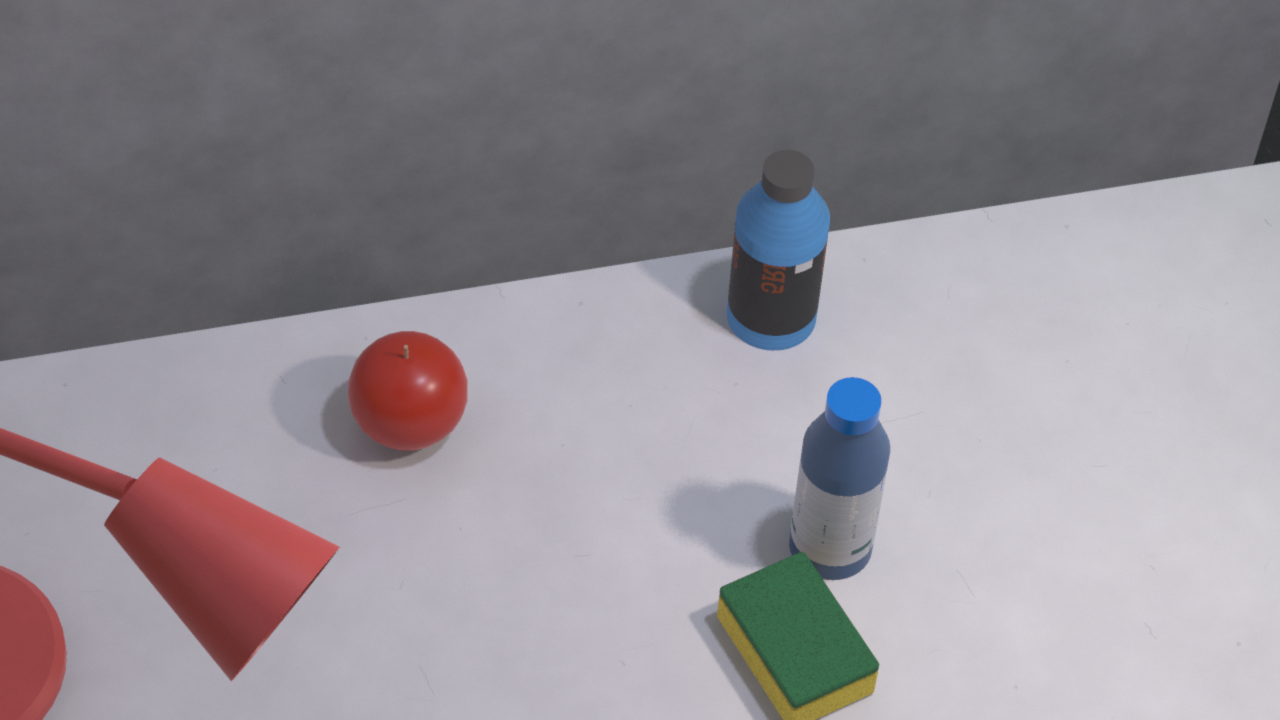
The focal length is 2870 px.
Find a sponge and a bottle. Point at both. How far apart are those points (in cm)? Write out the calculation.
Sponge: pixel (797, 639), depth ≈ 160.7 cm
Bottle: pixel (778, 255), depth ≈ 169.4 cm
Difference across the image ≈ 21.8 cm
Depth difference = 169.4 - 160.7 = 8.7 cm
Total distance = √(difference across the image² + depth difference²) = √(21.8² + 8.7²) = 23.5 cm
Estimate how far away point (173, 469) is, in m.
1.307
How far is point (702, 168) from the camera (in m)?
2.310
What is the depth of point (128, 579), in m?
1.651
